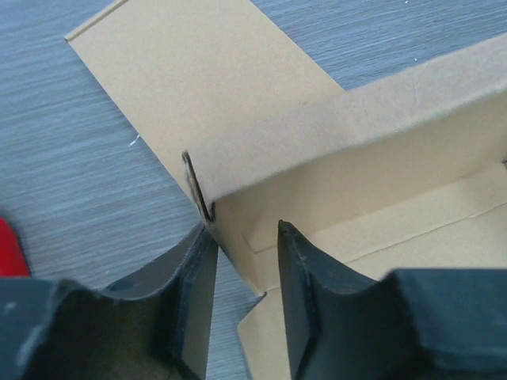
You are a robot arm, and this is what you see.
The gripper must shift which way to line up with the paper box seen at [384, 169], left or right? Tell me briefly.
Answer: Looks like right.
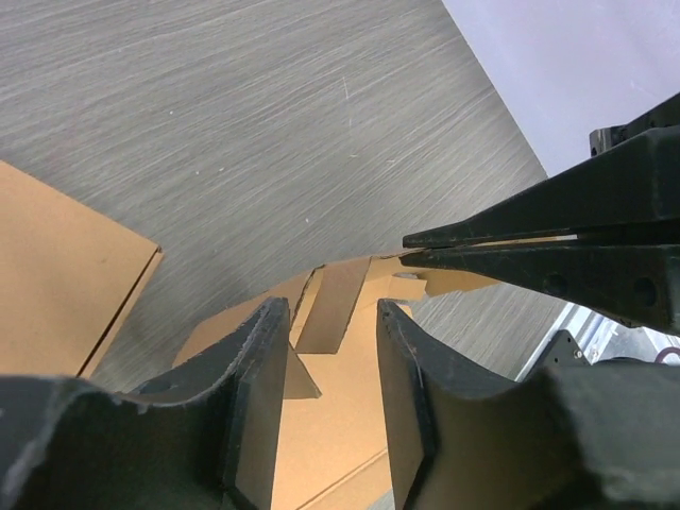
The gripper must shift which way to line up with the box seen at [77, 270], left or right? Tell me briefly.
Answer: Looks like left.
